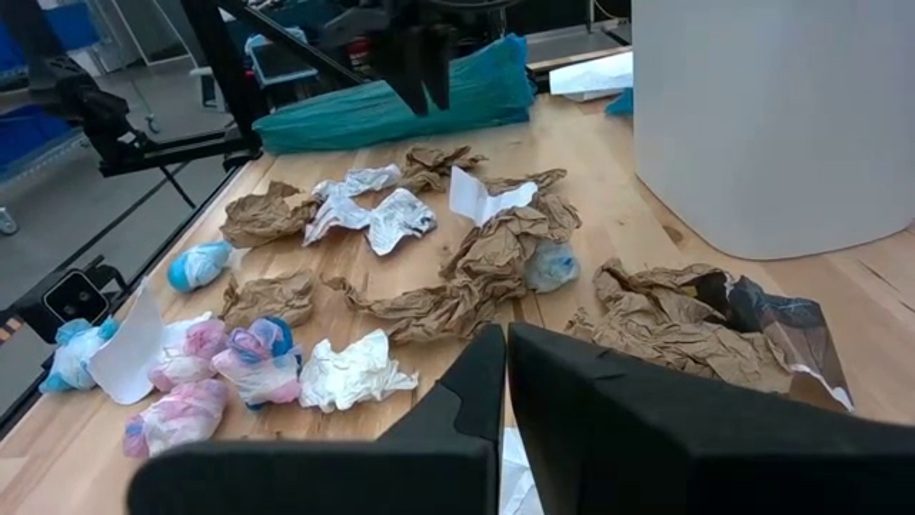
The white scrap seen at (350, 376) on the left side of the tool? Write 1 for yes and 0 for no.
1
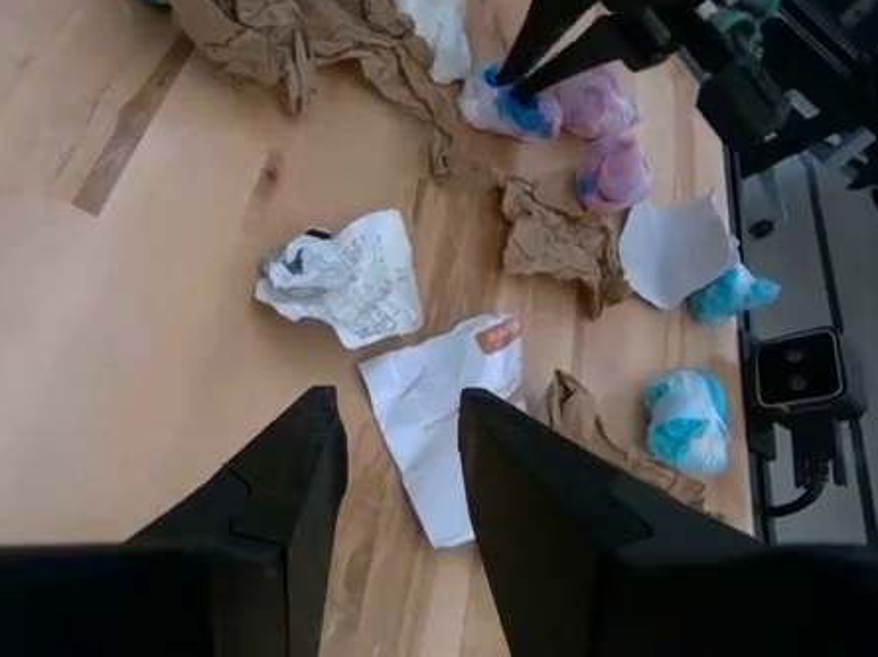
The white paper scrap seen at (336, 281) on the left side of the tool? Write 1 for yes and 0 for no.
1
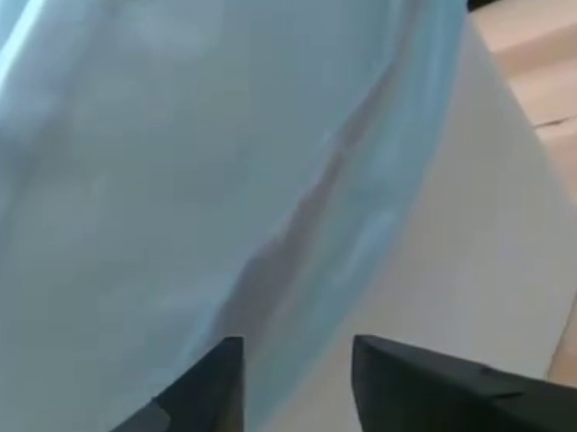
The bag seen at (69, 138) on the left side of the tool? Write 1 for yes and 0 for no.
1
